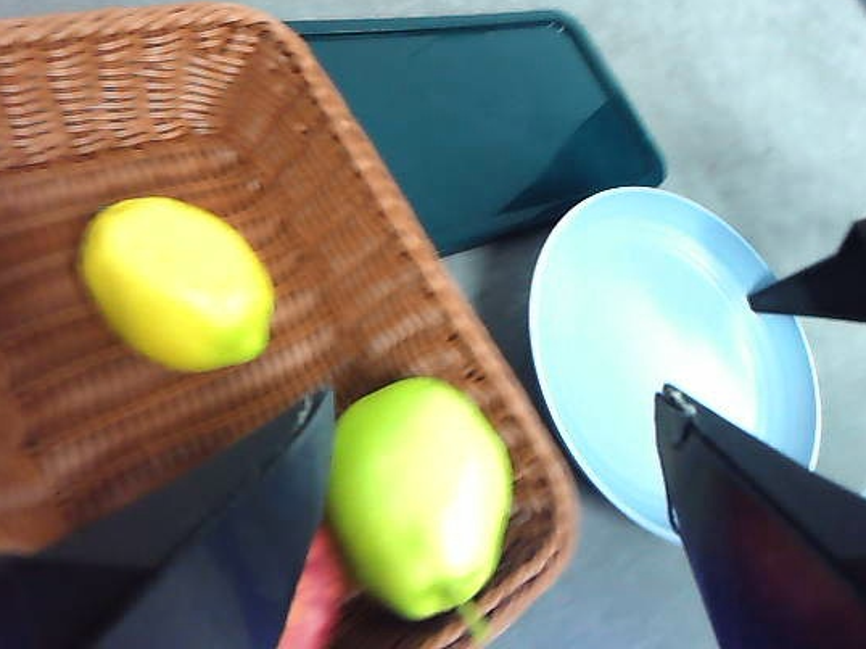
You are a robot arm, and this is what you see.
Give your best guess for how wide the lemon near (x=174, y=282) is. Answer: About 7.9 cm.
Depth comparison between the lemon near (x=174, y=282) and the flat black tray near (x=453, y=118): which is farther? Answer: Looks like the flat black tray.
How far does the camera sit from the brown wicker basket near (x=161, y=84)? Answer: It's about 34.2 cm away.
